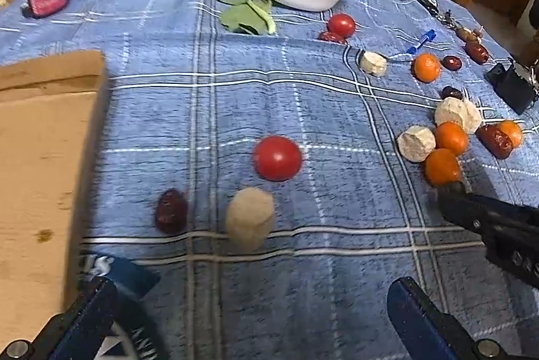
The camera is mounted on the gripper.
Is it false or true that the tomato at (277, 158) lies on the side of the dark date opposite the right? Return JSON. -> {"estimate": "false"}
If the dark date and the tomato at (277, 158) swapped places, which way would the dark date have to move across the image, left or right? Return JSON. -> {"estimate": "right"}
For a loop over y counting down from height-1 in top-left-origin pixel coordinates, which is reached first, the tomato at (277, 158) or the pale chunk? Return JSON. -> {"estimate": "the pale chunk"}
